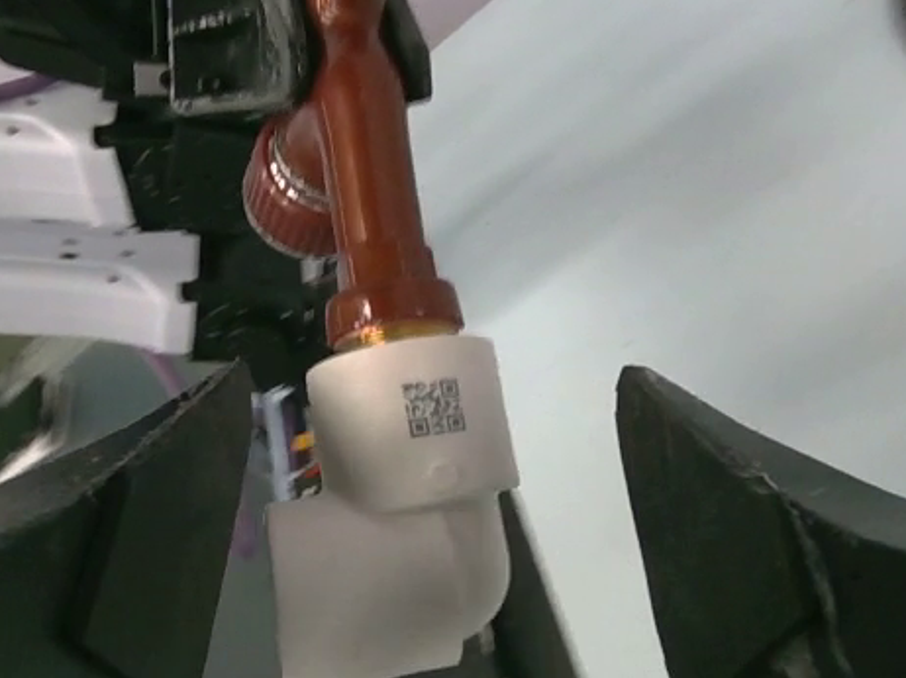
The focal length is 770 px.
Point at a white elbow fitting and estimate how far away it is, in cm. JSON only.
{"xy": [389, 559], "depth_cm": 13.6}
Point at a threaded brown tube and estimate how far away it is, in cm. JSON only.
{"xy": [328, 181], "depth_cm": 16.3}
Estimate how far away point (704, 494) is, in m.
0.101
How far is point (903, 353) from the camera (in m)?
0.340
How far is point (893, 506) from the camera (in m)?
0.082
